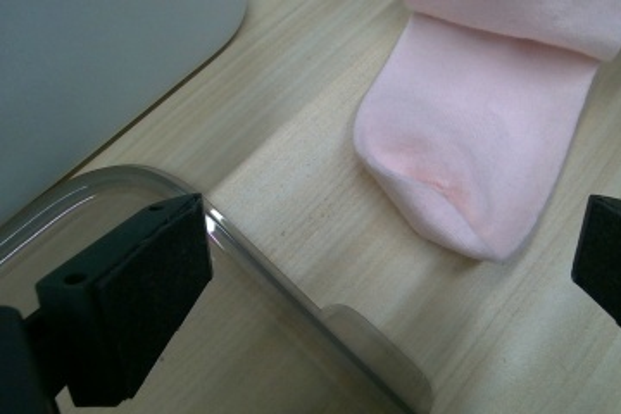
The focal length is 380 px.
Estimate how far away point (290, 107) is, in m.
0.150
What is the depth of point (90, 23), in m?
0.103
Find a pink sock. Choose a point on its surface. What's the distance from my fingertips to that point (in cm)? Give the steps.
Where the fingertips would meet: at (398, 213), depth ≈ 11.2 cm
Pink sock: at (473, 100), depth ≈ 15.5 cm
Ahead = object depth - fingertip depth = 15.5 - 11.2 = 4.3 cm
Right of the fingertips ≈ 3.5 cm
Down from the fingertips ≈ -4.6 cm
Total distance = sqrt(ahead^2 + right^2 + down^2) = sqrt(4.3^2 + 3.5^2 + (-4.6)^2) = 7.2 cm
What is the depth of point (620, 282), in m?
0.074
